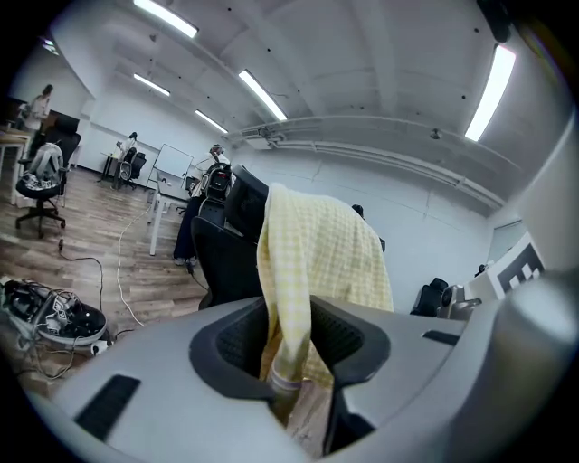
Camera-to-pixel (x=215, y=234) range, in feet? That's 1.0 ft.
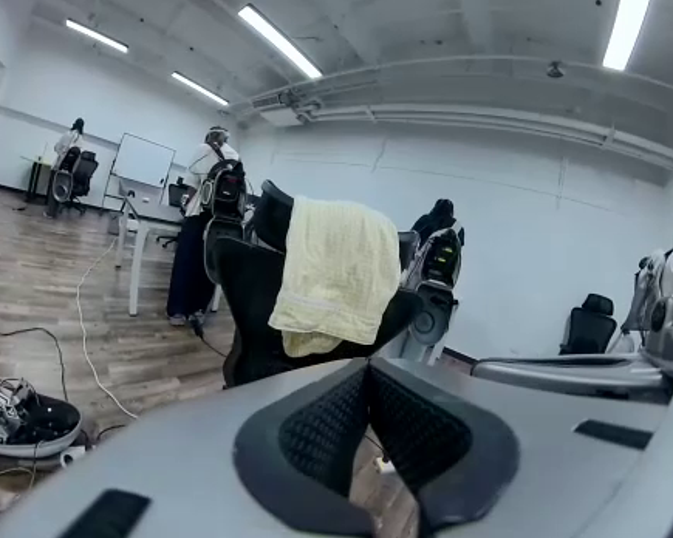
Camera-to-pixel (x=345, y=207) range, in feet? That's 1.0 ft.
